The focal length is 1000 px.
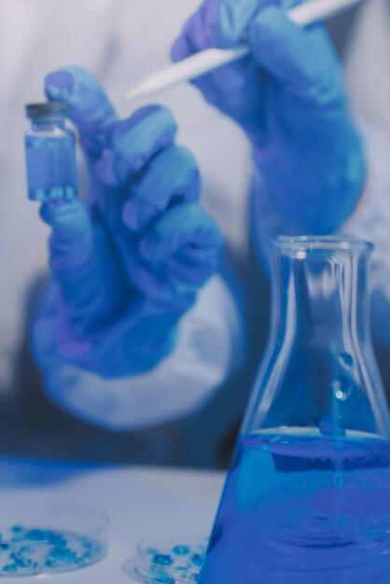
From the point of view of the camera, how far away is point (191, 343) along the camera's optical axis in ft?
4.22

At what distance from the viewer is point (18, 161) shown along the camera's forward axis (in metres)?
1.49

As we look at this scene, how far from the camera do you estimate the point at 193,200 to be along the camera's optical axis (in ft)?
3.13

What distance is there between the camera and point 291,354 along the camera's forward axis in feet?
1.69

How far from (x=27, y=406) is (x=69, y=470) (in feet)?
1.36

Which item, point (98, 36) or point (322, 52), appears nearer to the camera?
point (322, 52)

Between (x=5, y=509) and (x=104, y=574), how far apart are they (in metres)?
0.21

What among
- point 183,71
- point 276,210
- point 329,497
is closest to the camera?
point 329,497

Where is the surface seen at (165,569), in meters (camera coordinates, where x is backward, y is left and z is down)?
(-0.67, 0.02, 0.19)

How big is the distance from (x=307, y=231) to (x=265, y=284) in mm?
277

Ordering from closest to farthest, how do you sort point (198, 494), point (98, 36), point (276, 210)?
point (198, 494) < point (276, 210) < point (98, 36)

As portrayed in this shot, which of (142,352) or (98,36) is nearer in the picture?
(142,352)

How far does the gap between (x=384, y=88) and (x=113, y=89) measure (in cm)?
39

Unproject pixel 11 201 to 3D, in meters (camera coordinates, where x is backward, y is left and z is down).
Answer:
(-1.49, 0.27, -0.13)

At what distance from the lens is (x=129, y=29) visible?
4.82 feet

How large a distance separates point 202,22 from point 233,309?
552mm

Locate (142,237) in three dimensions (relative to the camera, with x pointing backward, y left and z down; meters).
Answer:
(-0.99, 0.05, -0.05)

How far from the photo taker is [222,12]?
903 millimetres

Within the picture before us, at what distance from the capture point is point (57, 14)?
1.53 meters

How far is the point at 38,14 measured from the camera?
1557mm

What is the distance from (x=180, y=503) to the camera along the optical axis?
0.95 m

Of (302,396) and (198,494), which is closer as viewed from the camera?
(302,396)

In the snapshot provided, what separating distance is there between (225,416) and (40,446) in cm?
30
